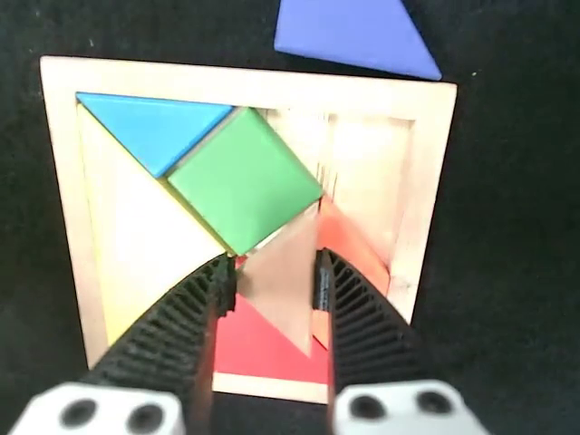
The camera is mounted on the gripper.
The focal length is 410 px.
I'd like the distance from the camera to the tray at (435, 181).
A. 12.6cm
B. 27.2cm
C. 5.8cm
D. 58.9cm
A
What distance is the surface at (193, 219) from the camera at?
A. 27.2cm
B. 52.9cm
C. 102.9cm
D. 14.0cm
D
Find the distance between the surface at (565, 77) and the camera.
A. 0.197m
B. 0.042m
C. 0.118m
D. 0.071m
C
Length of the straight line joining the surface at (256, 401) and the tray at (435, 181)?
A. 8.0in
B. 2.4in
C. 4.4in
C
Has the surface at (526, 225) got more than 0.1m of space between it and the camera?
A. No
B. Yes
B
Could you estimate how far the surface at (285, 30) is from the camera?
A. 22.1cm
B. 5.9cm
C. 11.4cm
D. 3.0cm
C
